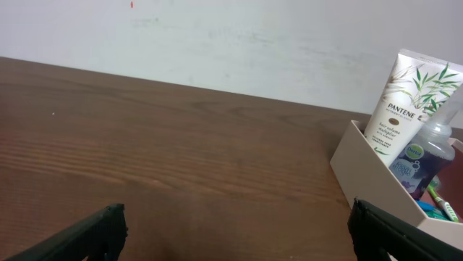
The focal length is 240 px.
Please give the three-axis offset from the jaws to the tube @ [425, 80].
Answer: 232mm right / 4mm up / 210mm forward
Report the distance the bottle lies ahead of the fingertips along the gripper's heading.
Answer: 213mm
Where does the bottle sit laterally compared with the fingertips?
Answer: 277mm right
